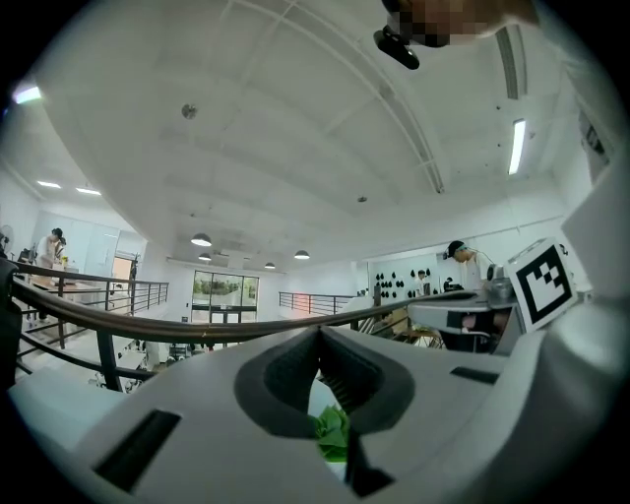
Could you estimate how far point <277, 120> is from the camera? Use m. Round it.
approx. 1.8 m
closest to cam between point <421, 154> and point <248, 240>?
point <421, 154>
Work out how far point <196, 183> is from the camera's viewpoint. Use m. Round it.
approx. 3.0 m
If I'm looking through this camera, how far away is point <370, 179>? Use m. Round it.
approx. 3.1 m
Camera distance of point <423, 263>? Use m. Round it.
approx. 4.5 m
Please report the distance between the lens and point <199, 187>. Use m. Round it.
approx. 3.1 m
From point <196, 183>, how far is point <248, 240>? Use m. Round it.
approx. 3.6 m
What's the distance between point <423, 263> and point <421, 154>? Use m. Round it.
approx. 3.7 m
